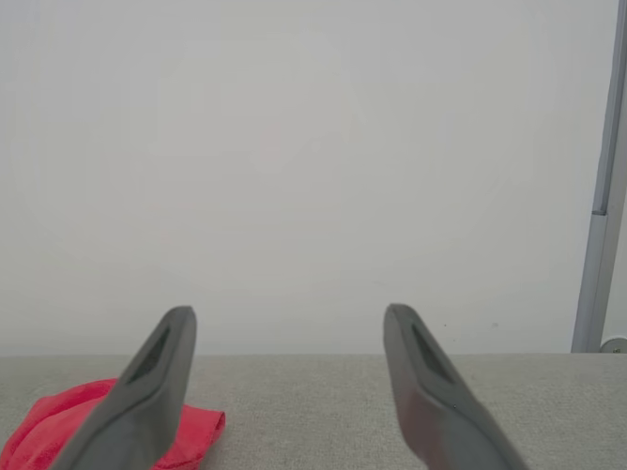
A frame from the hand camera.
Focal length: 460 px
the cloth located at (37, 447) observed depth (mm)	275
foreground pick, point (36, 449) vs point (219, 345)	point (36, 449)
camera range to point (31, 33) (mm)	540
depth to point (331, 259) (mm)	616
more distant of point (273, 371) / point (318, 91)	point (318, 91)
